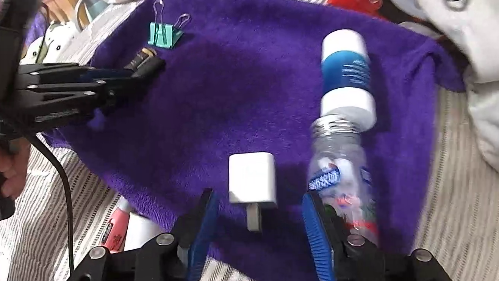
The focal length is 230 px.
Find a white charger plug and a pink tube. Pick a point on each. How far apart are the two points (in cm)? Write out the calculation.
White charger plug: pixel (251, 178), depth ≈ 12.6 cm
Pink tube: pixel (116, 226), depth ≈ 13.8 cm
Difference in the image plane ≈ 11.1 cm
Depth difference = 13.8 - 12.6 = 1.2 cm
Straight-line distance = √(difference in the image plane² + depth difference²) = √(11.1² + 1.2²) = 11.2 cm
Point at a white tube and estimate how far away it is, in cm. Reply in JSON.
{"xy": [141, 229], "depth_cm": 12.3}
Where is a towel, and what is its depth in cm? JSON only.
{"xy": [241, 90], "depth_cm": 18.8}
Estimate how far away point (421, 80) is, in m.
0.142
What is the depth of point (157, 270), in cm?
5.7
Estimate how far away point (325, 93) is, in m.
0.146
